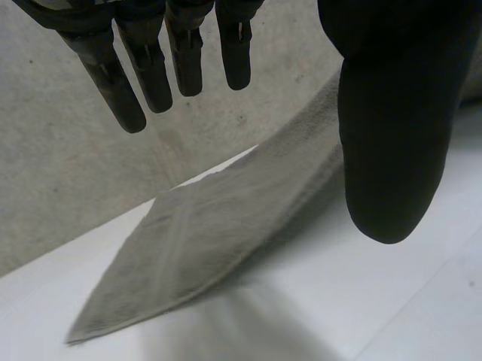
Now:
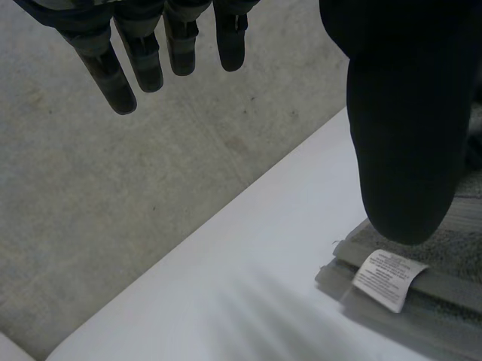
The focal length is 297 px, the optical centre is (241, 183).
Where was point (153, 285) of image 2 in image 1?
[26, 281]
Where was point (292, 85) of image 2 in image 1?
[246, 88]
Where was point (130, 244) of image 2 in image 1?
[14, 227]
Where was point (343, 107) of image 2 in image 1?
[296, 124]
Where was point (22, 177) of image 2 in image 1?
out of view
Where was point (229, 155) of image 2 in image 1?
[160, 147]
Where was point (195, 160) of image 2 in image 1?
[118, 145]
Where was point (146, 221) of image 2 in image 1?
[42, 203]
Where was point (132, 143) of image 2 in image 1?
[42, 108]
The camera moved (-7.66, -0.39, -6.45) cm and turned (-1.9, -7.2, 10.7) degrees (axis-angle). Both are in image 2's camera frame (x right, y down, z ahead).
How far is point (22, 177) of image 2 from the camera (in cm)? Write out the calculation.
Match in image 1: out of view, so can't triangulate
Depth by eye ≈ 55.5 cm
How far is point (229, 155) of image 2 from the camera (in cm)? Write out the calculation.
Match in image 1: (160, 147)
Lens distortion: small
With the camera's turn undone = (160, 147) rotated by (1.9, 7.2, -10.7) degrees = (193, 150)
Parallax in x = 193 - 229 = -36 px
Pixels from centre = 193 - 241 = -48 px
Depth = (focal length * move right - pixels from centre * move ahead) / parallax = (297 * (-7.66) - (-48) * (-6.45)) / (-36) = (-2275.02 - 309.6) / (-36) = -2584.62 / (-36) = 71.8 cm
